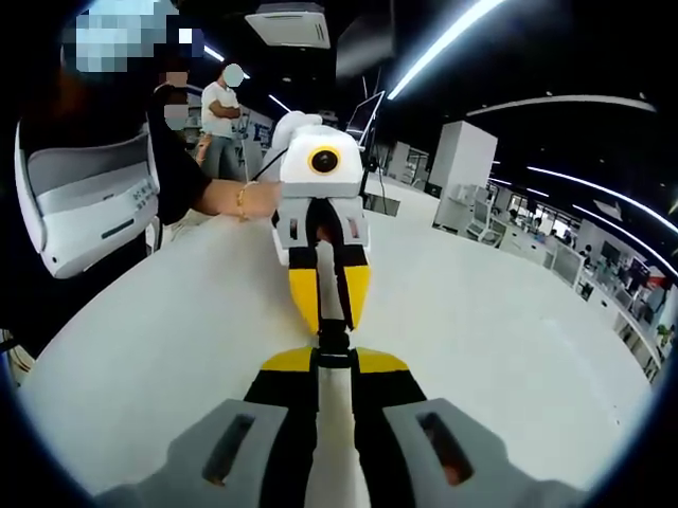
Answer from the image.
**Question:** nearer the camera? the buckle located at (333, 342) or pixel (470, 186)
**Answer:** the buckle located at (333, 342)

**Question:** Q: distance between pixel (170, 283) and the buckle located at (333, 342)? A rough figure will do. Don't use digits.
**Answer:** sixteen centimetres

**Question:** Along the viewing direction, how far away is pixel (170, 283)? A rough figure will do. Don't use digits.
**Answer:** seventeen centimetres

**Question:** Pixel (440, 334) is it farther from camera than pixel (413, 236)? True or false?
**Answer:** false

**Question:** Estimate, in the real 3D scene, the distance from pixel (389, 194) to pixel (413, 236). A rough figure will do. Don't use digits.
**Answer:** one hundred fifty-six centimetres

